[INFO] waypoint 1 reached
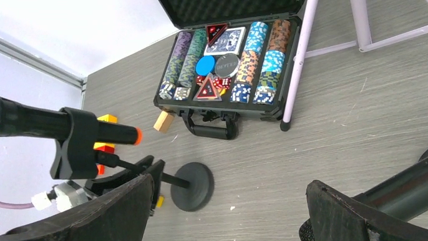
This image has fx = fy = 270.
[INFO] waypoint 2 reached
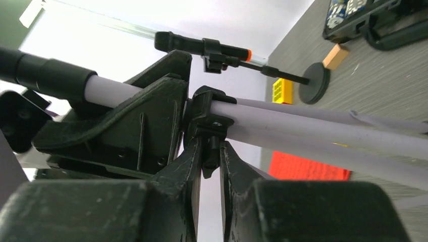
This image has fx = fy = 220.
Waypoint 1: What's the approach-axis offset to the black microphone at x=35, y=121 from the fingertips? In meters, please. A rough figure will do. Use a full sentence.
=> Projected onto the approach axis, the distance from the fingertips to the black microphone at x=35, y=121 comes to 0.15 m.
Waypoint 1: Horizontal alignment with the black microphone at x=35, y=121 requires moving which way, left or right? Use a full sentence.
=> To line up with the black microphone at x=35, y=121, the gripper must shift left.
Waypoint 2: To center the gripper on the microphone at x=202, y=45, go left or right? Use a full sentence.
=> With respect to the fingers, the microphone at x=202, y=45 is located on the left.
